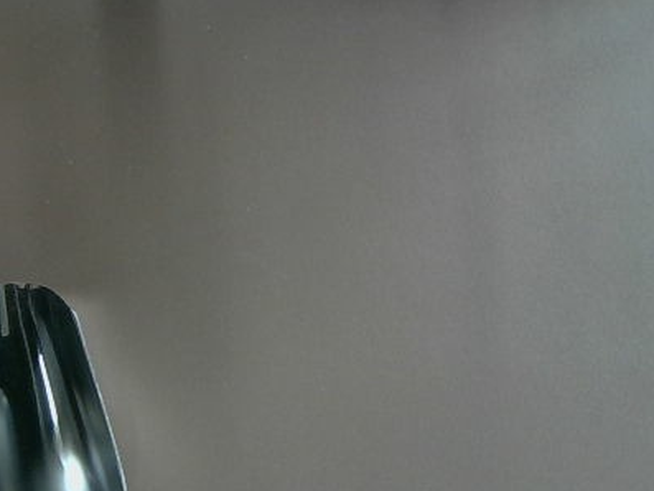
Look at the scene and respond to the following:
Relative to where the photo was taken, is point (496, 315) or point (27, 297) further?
point (496, 315)

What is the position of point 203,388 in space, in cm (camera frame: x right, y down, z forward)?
(-5.4, 6.2, 32.9)

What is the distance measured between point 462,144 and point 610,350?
11.3 cm

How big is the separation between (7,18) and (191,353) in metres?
0.163

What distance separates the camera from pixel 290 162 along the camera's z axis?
0.330 meters

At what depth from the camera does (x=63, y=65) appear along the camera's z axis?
0.316m

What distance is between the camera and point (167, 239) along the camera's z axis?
0.324 m

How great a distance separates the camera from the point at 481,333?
13.53 inches

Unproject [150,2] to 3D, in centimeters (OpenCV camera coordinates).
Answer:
(-7.5, -10.4, 32.0)

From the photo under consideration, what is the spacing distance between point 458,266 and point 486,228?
0.021 m

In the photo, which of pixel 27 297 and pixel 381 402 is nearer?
pixel 27 297

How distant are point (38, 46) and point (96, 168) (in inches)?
2.26

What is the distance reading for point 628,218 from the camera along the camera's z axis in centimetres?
35.0

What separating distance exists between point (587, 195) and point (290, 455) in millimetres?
174

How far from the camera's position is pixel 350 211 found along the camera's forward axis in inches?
13.16

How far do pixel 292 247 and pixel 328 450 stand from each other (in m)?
0.090

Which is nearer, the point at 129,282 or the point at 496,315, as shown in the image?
the point at 129,282

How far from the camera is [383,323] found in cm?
33.8

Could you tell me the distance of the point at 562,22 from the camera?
343 millimetres

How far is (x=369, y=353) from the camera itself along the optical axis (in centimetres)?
33.8

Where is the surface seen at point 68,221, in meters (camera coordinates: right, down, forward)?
(-0.111, -0.010, 0.319)
